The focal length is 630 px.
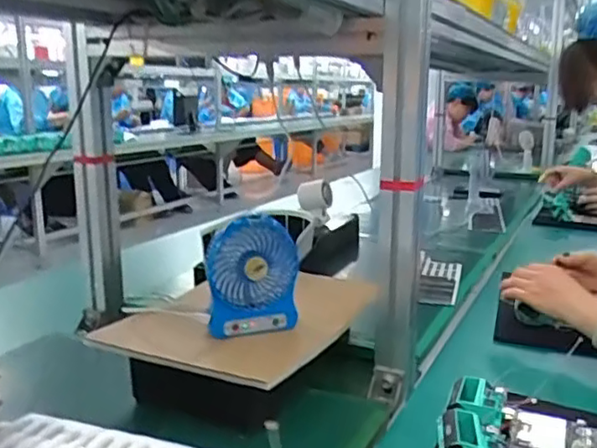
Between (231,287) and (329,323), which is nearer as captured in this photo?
(231,287)

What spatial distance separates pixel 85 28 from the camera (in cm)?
77.6

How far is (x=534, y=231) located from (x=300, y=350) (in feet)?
3.104

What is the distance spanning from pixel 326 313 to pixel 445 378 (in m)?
0.206

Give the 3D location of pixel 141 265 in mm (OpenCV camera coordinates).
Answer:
(-372, 98, 1505)

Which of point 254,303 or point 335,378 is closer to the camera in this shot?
point 254,303

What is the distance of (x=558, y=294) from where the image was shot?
2.713 ft

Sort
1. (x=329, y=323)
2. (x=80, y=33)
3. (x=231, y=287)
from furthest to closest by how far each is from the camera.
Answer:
(x=329, y=323)
(x=80, y=33)
(x=231, y=287)

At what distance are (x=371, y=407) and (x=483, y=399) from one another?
119 mm

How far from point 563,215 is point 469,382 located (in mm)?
983

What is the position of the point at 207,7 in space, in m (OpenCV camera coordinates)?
(-0.104, -0.248, 0.722)

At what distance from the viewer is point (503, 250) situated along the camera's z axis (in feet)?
4.255

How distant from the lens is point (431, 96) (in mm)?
2093

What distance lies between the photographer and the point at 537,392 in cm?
71.2

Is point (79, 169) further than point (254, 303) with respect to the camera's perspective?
Yes

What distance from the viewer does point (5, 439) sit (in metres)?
0.475

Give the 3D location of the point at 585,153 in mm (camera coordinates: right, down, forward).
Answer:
(1152, -281, 2458)

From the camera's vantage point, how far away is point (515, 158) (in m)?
2.184

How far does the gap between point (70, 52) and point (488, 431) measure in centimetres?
65.9

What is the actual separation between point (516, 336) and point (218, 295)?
460mm

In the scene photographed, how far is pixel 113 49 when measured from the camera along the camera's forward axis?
778 mm

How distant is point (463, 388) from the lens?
652 millimetres

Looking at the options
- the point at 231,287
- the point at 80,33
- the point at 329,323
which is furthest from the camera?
the point at 329,323
